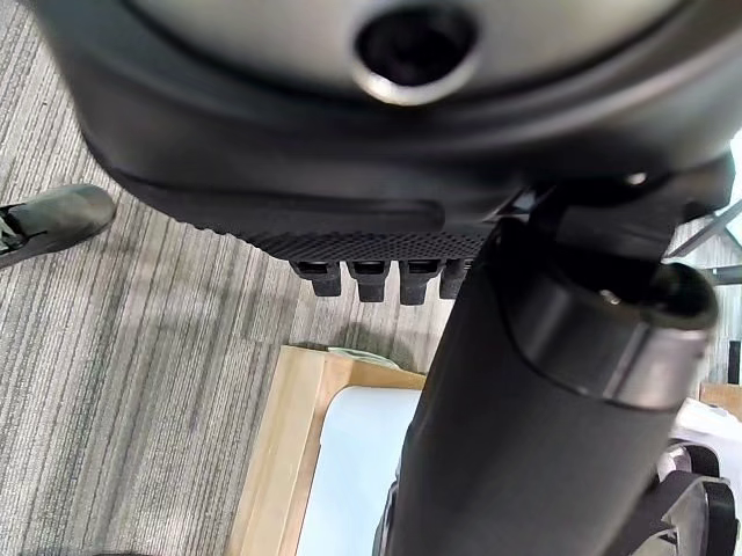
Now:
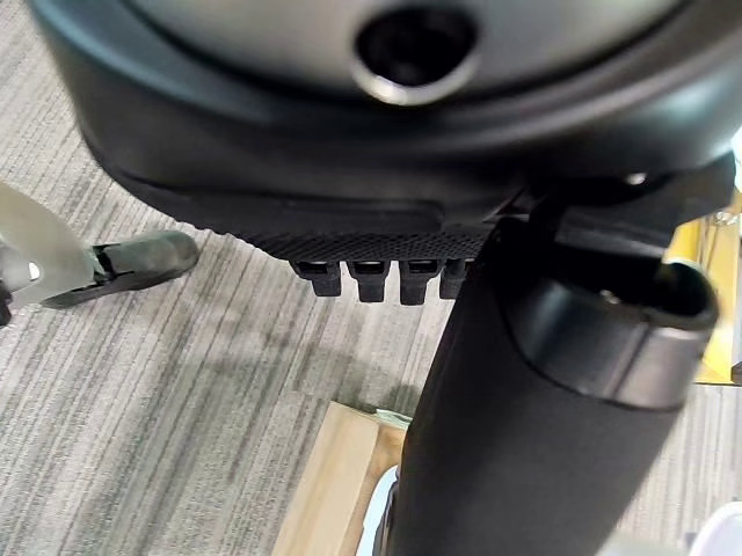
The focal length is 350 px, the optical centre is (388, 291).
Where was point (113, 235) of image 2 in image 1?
[16, 195]
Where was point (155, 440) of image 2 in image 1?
[107, 400]
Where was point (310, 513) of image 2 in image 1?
[273, 444]
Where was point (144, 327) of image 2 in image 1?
[71, 290]
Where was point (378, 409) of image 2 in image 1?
[329, 347]
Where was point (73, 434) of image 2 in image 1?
[19, 405]
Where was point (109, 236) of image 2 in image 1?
[12, 197]
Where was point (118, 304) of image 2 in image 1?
[38, 268]
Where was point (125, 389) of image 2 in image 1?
[64, 355]
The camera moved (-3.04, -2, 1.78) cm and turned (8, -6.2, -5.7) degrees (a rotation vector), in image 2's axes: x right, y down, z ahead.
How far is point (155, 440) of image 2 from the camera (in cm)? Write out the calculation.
In image 1: (107, 400)
Lens distortion: small
Without the rotation = (107, 400) rotated by (-8, 6.2, 5.7) degrees = (142, 419)
Disparity in y = 419 - 440 = -21 px
Pixels from centre = 419 - 291 = 128 px
Depth = (focal length * move down - pixels from centre * move ahead) / disparity = (350 * (-2) - 128 * 1.78) / (-21) = (-700 - 227.84) / (-21) = -927.84 / (-21) = 44.2 cm
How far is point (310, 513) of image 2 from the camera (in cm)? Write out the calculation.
In image 1: (273, 444)
Lens distortion: small
Without the rotation = (273, 444) rotated by (-8, 6.2, 5.7) degrees = (290, 489)
Disparity in y = 489 - 513 = -24 px
Pixels from centre = 489 - 291 = 198 px
Depth = (focal length * move down - pixels from centre * move ahead) / disparity = (350 * (-2) - 198 * 1.78) / (-24) = (-700 - 352.44) / (-24) = -1052.44 / (-24) = 43.9 cm
